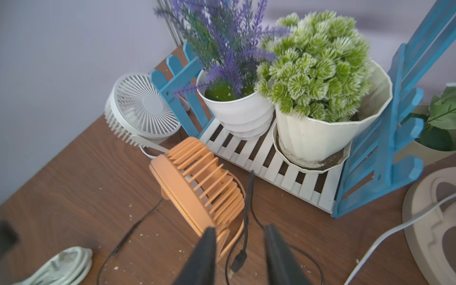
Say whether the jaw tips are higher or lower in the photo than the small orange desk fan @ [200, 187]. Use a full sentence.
The jaw tips are lower in the photo.
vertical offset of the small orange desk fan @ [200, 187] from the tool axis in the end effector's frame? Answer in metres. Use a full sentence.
The up/down move of the end effector in its own frame that lines it up with the small orange desk fan @ [200, 187] is 0.036 meters down.
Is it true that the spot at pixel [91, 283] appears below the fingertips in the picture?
Yes.
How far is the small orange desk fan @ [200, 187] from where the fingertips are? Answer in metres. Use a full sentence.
The distance separating the small orange desk fan @ [200, 187] from the fingertips is 0.095 meters.
